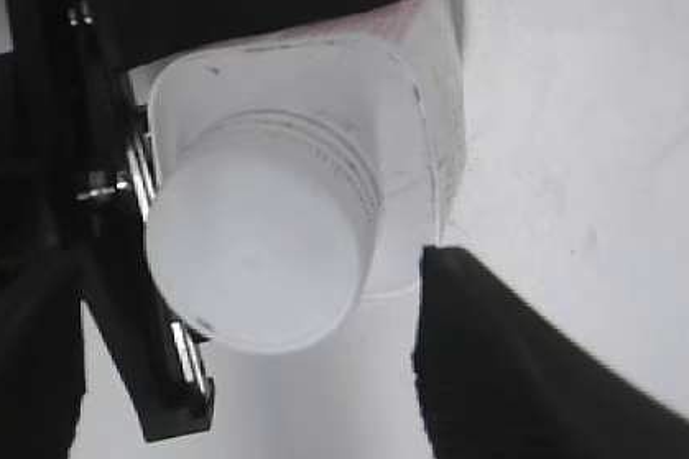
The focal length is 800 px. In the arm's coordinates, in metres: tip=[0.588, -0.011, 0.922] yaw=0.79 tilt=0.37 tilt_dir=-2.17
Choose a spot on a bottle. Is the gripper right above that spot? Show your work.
Bottle: at (393, 114)
Where the gripper would land: (293, 232)
Error right in the image ~ 0.010 m
Error up in the image ~ 0.008 m
Image right, in the arm's axes = (cos(yaw), sin(yaw)) = (cos(0.79), sin(0.79)) = (0.704, 0.710)
Image up, in the arm's axes = (-sin(yaw), cos(yaw)) = (-0.710, 0.704)
Move = error right * image right + error up * image up = 0.010 * (0.704, 0.710) + 0.008 * (-0.710, 0.704) = (0.001, 0.013) m
New position = tip + move = (0.588, -0.011) + (0.001, 0.013) = (0.589, 0.002) m
Length of the move = sqrt(0.001**2 + 0.013**2) = 0.013 m
Lined up (within 0.02 m)? 0.013 < 0.02, so yes
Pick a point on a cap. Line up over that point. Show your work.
Cap: at (252, 244)
Where the gripper would land: (293, 232)
Error right in the image ~ -0.007 m
Error up in the image ~ -0.004 m
Image right, in the arm's axes = (cos(yaw), sin(yaw)) = (cos(0.79), sin(0.79)) = (0.704, 0.710)
Image up, in the arm's axes = (-sin(yaw), cos(yaw)) = (-0.710, 0.704)
Move = error right * image right + error up * image up = -0.007 * (0.704, 0.710) + (-0.004) * (-0.710, 0.704) = (-0.002, -0.008) m
New position = tip + move = (0.588, -0.011) + (-0.002, -0.008) = (0.586, -0.019) m
Length of the move = sqrt((-0.002)**2 + (-0.008)**2) = 0.008 m
Already lined up (within 0.02 m)? 0.008 < 0.02, so yes
